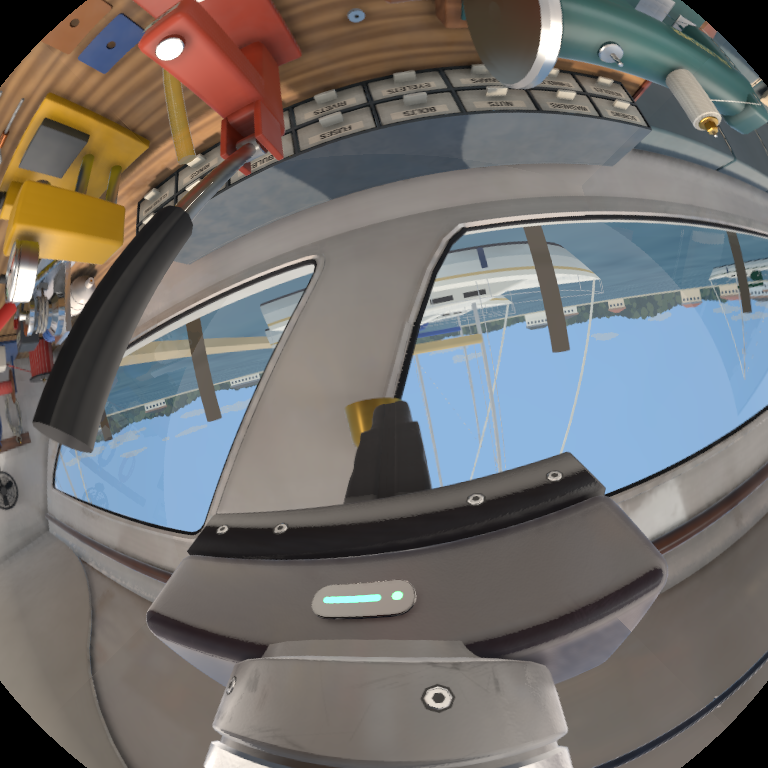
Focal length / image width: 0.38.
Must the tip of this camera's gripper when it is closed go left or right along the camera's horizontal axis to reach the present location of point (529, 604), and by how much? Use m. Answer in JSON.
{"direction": "right", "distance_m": 0.016}

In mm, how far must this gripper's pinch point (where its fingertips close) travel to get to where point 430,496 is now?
116

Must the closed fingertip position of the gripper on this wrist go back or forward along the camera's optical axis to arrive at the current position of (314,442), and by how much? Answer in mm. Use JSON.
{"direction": "forward", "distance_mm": 265}

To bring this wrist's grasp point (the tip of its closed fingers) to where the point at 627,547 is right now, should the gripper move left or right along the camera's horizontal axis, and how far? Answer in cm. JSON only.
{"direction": "right", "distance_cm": 3.6}

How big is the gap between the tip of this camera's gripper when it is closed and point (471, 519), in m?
0.128

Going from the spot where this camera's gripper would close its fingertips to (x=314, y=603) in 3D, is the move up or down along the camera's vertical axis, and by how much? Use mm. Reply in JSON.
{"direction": "down", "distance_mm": 17}

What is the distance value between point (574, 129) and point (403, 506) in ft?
2.091

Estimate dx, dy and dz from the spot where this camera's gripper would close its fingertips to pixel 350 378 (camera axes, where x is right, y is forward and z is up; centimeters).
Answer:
(-6.1, 28.3, 3.2)

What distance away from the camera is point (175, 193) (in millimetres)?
385

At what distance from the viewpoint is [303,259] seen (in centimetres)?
57.8

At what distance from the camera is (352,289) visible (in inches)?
20.53

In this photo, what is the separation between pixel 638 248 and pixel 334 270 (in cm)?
1800.0

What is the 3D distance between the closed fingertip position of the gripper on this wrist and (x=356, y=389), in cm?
28.0

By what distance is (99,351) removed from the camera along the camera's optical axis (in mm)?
67

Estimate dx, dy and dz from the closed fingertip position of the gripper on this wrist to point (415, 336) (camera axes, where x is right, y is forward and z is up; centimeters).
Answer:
(4.4, 28.2, 9.9)

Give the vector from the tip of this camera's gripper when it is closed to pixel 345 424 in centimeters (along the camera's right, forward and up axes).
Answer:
(-6.6, 26.2, -4.0)

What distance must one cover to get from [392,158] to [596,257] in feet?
59.514

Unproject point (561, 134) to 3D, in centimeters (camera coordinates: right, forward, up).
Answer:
(32.5, 32.4, 45.6)

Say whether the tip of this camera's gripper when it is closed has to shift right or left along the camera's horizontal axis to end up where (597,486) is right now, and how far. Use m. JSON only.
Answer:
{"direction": "right", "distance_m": 0.042}

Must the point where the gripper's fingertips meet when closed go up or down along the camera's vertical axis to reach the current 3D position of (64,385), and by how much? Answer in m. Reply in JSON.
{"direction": "up", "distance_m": 0.022}
